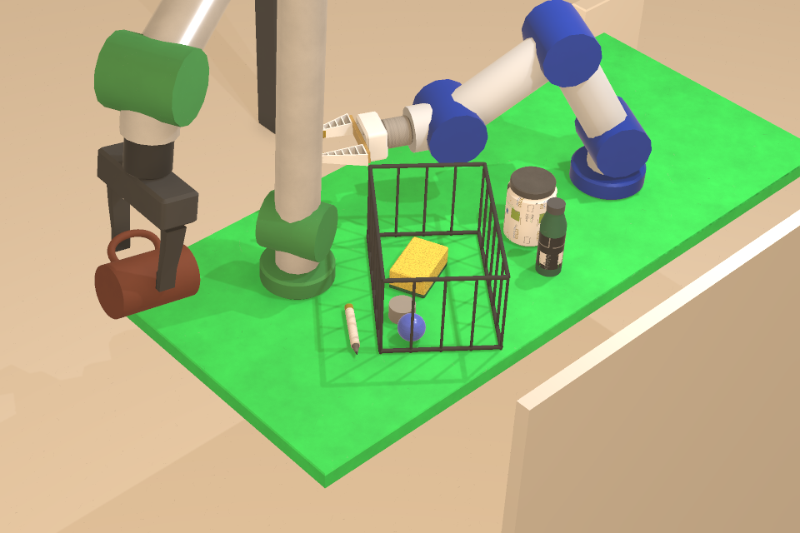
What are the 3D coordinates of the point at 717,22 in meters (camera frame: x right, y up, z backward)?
(1.008, 0.775, -4.955)

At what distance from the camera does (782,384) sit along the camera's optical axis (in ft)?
7.41

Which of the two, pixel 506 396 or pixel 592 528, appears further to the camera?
pixel 506 396

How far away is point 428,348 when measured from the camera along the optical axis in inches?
94.44

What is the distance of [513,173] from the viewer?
2572 millimetres

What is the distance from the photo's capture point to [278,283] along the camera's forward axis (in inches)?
97.18

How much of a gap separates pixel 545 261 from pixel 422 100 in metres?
0.34

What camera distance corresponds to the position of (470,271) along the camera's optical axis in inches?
100.55

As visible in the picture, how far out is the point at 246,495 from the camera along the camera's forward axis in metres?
3.38

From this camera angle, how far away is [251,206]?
4153 mm

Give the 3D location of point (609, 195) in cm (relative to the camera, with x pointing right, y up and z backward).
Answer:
(36.3, 12.4, -270.3)

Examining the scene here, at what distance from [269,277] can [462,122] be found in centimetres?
40.5

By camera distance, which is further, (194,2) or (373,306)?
(373,306)

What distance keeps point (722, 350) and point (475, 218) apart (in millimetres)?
714

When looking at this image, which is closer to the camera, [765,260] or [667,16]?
[765,260]

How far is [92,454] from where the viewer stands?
345.6cm

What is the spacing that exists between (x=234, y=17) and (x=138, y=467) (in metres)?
1.90
